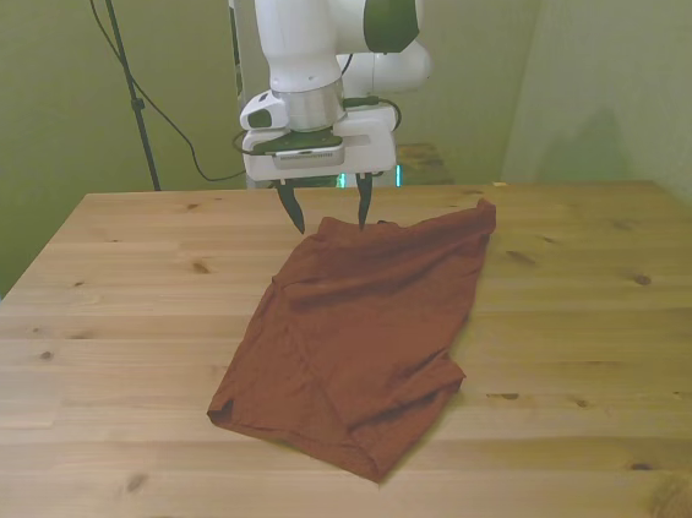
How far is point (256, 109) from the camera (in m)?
0.587
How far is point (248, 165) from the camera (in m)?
0.644
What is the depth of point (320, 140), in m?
0.613
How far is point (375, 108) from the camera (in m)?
0.590
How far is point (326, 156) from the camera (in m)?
0.622
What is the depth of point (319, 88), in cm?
55.1
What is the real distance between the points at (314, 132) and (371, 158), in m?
0.082
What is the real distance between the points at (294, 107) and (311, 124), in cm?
2.9
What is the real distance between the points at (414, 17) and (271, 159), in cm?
24.2
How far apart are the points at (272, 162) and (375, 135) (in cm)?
13.9
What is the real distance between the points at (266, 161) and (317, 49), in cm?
16.7
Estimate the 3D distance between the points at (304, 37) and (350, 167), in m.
0.178
